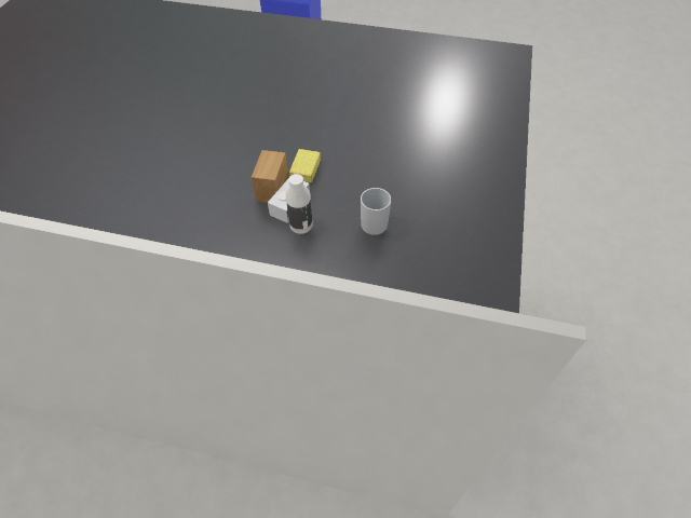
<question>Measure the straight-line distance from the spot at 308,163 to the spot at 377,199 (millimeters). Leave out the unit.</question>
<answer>218</answer>
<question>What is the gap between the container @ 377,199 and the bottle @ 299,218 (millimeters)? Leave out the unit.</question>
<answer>111</answer>
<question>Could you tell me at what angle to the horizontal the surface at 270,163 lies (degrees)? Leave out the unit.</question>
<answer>0</answer>
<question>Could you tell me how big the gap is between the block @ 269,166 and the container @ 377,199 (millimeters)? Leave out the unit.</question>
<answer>203</answer>
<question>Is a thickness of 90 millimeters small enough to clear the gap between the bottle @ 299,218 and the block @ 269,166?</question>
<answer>no</answer>
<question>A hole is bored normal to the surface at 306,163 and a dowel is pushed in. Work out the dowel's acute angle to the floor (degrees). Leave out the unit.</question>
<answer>90</answer>
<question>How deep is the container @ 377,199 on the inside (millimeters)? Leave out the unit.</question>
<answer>81</answer>
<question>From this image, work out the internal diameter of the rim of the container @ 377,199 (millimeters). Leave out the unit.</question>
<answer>63</answer>
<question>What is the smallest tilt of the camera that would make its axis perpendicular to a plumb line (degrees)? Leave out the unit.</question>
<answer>54</answer>
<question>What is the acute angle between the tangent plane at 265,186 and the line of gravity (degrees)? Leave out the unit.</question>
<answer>0</answer>
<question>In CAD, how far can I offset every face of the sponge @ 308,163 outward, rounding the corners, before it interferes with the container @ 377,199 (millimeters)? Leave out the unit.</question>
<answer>168</answer>
